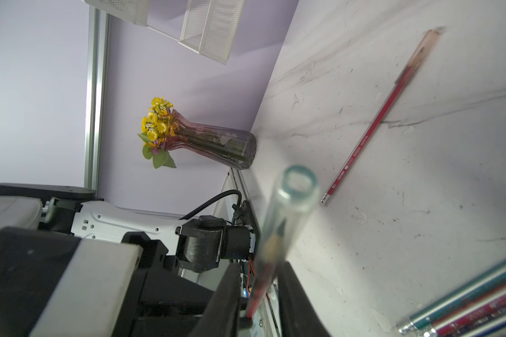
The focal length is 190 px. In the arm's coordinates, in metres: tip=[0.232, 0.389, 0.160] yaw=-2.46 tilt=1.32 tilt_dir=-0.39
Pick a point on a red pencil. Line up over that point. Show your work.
Red pencil: at (424, 48)
Spot straight below the gripper: (257, 272)
Error right in the picture ≈ 0.081 m
Error up in the picture ≈ 0.178 m
Picture right, in the arm's axes = (cos(yaw), sin(yaw)) = (cos(-2.46), sin(-2.46)) = (-0.777, -0.630)
Picture up, in the arm's axes = (-sin(yaw), cos(yaw)) = (0.630, -0.777)
Move = error right × picture right + error up × picture up = 0.081 × (-0.777, -0.630) + 0.178 × (0.630, -0.777) = (0.049, -0.189) m
New position = tip + move = (0.232, 0.389) + (0.049, -0.189) = (0.281, 0.200) m
Distance to move = √(0.049² + (-0.189)²) = 0.195 m
Lined up before the move (within 0.02 m)? 0.195 ≥ 0.02, so no
